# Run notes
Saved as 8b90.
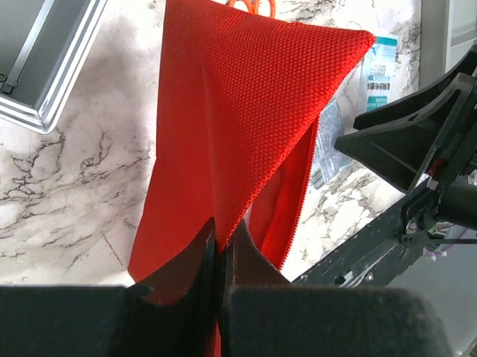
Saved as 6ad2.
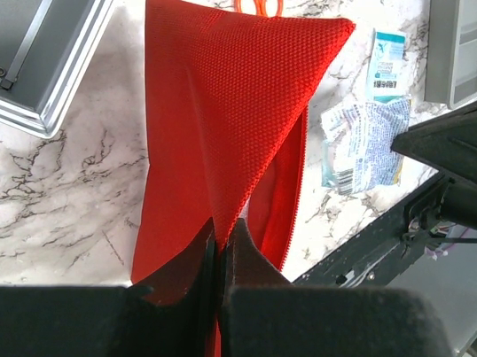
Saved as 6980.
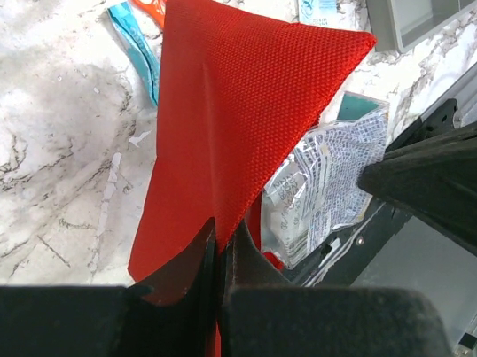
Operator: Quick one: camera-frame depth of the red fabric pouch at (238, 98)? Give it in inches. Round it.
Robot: 4
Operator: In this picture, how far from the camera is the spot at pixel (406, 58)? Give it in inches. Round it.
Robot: 18
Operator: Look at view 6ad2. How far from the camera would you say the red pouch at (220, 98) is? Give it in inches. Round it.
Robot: 5
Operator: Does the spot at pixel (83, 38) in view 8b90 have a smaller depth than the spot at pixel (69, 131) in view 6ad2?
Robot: Yep.
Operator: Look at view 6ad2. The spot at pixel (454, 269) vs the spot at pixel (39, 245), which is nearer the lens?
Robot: spot at pixel (39, 245)
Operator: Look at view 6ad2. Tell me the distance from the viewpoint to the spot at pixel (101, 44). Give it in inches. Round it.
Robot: 8
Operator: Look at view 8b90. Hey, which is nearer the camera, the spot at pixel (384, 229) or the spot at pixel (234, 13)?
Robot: spot at pixel (234, 13)
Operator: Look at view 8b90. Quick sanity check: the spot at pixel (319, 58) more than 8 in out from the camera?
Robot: Nope.
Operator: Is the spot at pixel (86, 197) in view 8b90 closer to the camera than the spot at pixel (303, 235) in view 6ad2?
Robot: Yep.
